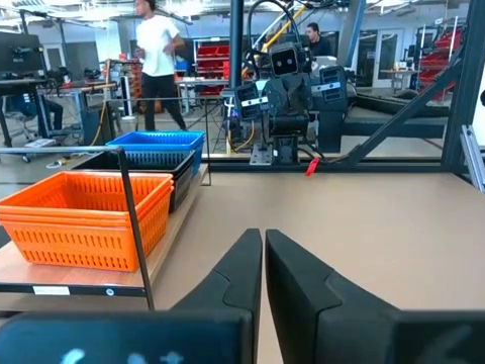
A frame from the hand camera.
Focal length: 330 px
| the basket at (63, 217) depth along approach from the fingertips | 0.175 meters |
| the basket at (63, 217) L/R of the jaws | Left |
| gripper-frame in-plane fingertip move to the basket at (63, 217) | 0.168 meters to the left, then 0.076 meters down |
